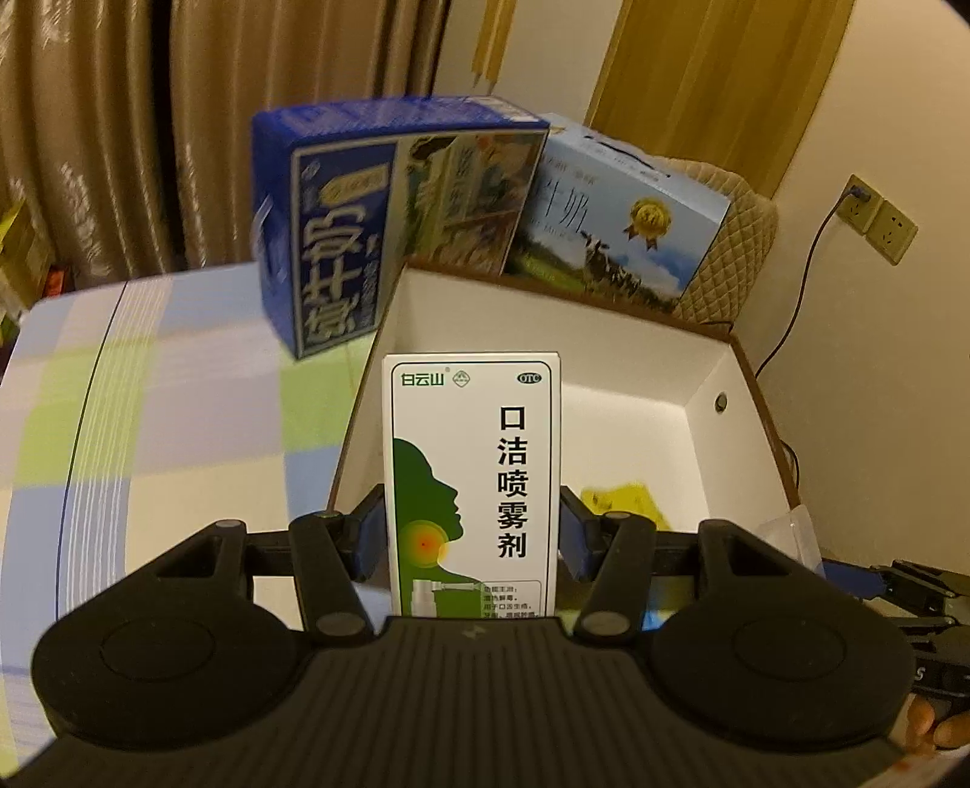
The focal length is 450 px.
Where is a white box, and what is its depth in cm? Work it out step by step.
Location: (470, 422)
Opposite edges: (385, 485), (559, 485)
Span in pixels = 559 - 385 = 174 px
Actual span: about 4.9 cm
Depth = focal length * actual span / span in pixels = 450 * 4.9 / 174 = 12.7 cm
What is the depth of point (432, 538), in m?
0.123
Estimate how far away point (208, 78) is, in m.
0.881
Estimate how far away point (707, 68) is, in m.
0.484
